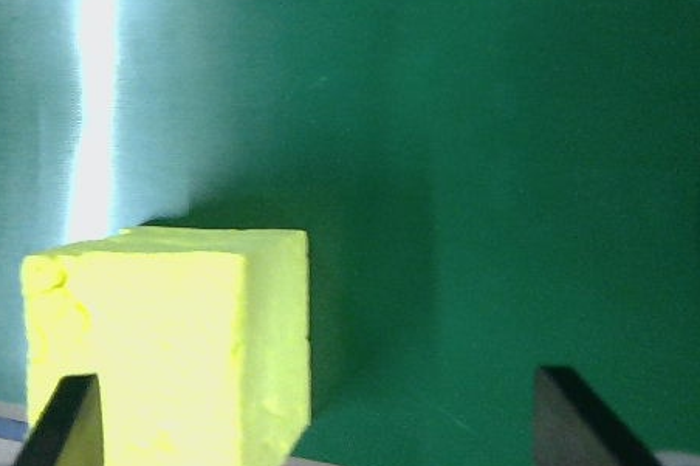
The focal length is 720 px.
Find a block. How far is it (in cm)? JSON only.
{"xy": [185, 318], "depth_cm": 18.0}
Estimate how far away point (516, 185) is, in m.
0.20
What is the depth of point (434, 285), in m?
0.21
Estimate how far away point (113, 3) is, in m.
0.23
